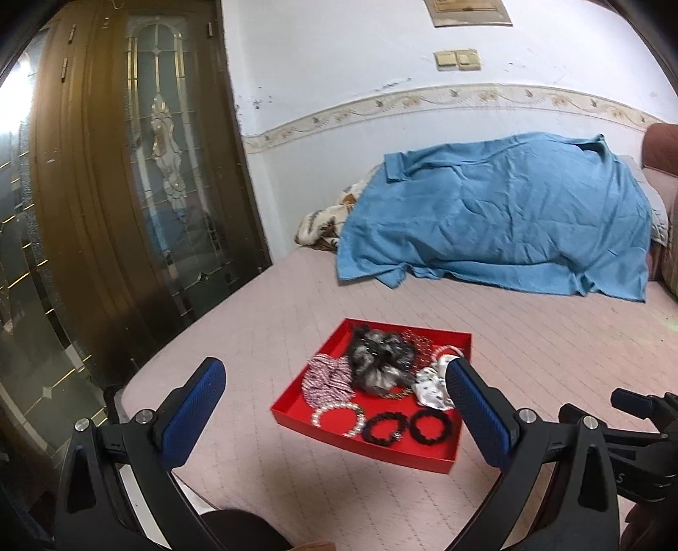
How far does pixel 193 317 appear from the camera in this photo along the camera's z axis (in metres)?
0.990

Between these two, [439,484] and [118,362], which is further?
[118,362]

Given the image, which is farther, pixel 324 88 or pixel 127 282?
pixel 324 88

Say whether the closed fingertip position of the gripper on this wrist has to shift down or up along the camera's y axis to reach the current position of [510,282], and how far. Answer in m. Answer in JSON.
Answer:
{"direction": "up", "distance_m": 0.040}

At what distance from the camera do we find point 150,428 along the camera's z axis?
0.181ft

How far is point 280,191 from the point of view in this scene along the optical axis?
1243 mm

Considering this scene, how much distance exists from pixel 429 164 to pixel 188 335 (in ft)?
3.023

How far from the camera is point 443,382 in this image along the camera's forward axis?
0.294m

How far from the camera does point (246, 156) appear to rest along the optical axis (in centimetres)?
112.2

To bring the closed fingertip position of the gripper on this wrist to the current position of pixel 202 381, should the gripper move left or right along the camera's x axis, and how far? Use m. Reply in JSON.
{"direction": "left", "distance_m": 0.051}

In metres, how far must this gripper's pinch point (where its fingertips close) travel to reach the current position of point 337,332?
0.335

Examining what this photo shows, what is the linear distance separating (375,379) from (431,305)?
0.275 m

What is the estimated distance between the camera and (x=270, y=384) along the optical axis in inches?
15.75

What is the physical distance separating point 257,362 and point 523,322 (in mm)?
526

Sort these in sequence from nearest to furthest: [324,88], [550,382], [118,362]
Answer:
[550,382]
[118,362]
[324,88]

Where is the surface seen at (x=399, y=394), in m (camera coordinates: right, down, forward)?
(0.087, 0.152, 0.331)

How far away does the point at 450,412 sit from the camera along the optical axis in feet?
0.950

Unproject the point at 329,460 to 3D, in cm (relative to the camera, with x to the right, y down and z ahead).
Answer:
(-0.9, 21.1, 26.1)

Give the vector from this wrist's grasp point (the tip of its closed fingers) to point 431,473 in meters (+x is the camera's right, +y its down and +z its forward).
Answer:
(0.107, 0.176, 0.091)

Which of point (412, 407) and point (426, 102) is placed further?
point (426, 102)

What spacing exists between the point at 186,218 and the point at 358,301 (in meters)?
0.805

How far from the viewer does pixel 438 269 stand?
67.3cm

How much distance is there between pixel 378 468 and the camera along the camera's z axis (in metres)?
0.242

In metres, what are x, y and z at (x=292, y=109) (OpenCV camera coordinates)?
(-0.204, -0.813, 0.998)

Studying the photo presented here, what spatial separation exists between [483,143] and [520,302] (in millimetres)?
609

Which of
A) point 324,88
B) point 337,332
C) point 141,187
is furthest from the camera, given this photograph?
point 324,88

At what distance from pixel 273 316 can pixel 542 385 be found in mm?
573
